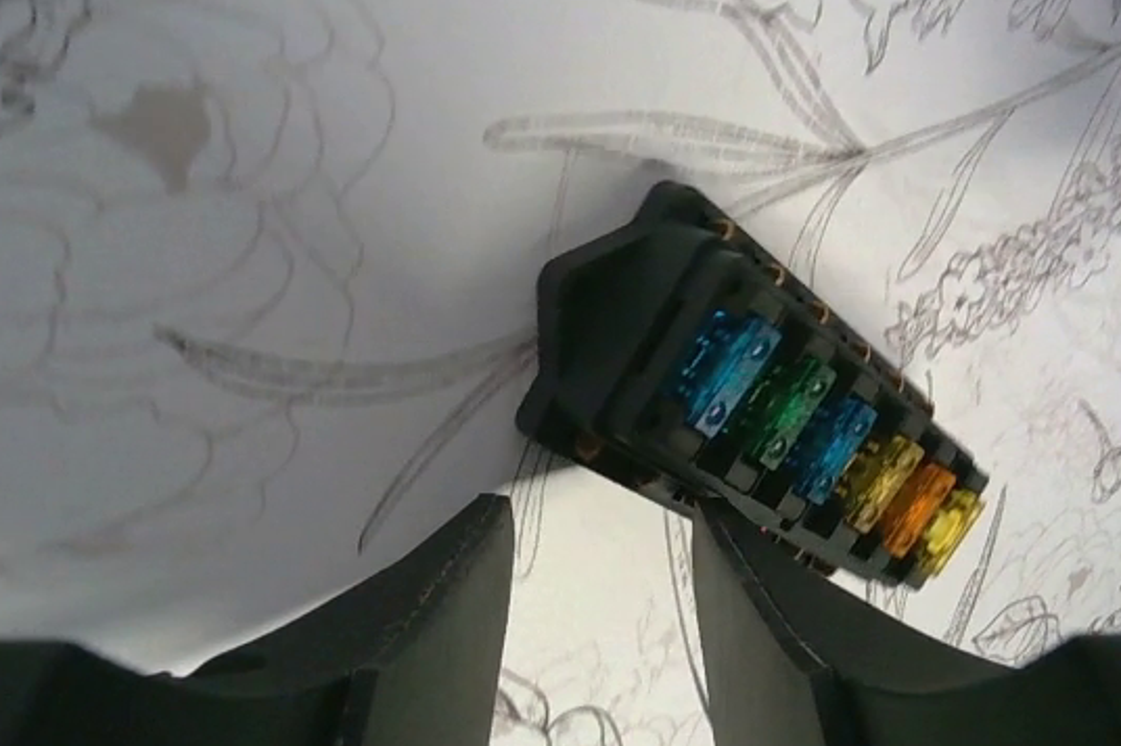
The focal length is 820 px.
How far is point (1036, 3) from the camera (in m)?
0.178
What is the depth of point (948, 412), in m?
0.214
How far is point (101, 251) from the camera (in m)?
0.107
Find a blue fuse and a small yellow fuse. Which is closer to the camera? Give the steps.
Blue fuse: pixel (829, 446), depth ~ 14.1 cm
Small yellow fuse: pixel (961, 513), depth ~ 17.0 cm
Compare the depths: 14.1 < 17.0
Answer: blue fuse
